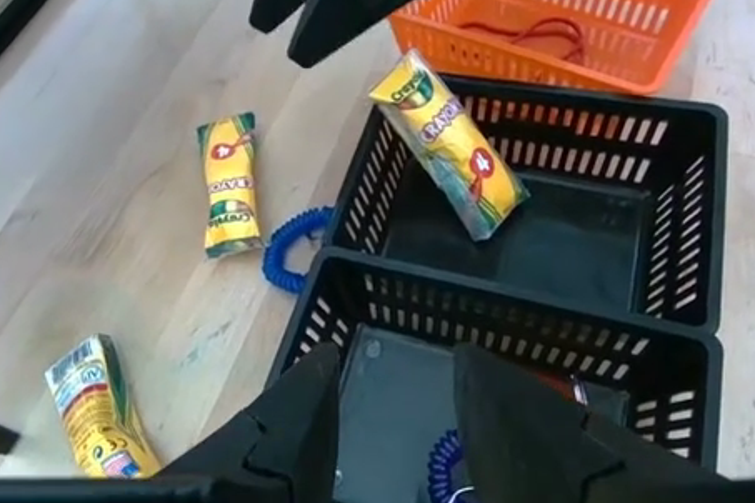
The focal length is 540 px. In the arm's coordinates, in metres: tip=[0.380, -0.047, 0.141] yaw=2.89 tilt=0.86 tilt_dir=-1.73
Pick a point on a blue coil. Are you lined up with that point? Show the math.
Blue coil: at (447, 462)
Going straight down, the gripper lands at: (403, 470)
Error right in the image ≈ 0.019 m
Error up in the image ≈ 0.002 m
Image right, in the arm's axes = (cos(yaw), sin(yaw)) = (cos(2.89), sin(2.89)) = (-0.969, 0.249)
Image up, in the arm's axes = (-sin(yaw), cos(yaw)) = (-0.249, -0.969)
Move = error right × image right + error up × image up = 0.019 × (-0.969, 0.249) + 0.002 × (-0.249, -0.969) = (-0.019, 0.003) m
Target = tip + move = (0.380, -0.047) + (-0.019, 0.003) = (0.361, -0.044) m
Distance to move = √((-0.019)² + 0.003²) = 0.019 m
Lined up (within 0.02 m)? 0.019 < 0.02, so yes
